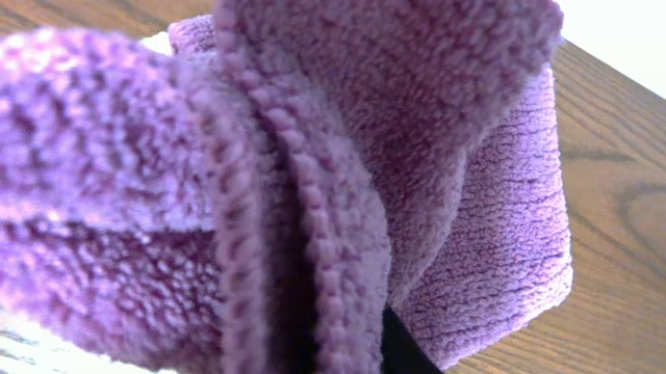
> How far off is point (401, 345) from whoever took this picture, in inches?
Point (401, 345) appears at a camera distance of 2.5in.
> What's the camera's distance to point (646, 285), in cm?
The distance from the camera to point (646, 285) is 28.5cm.
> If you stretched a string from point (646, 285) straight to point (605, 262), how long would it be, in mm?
Straight-line distance, point (646, 285) to point (605, 262): 50mm.
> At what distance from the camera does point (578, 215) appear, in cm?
Seen from the camera, point (578, 215) lies at a depth of 26.9cm.
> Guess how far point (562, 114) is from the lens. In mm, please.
Measured from the camera, point (562, 114) is 268mm away.
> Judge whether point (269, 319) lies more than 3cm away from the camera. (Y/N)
Y
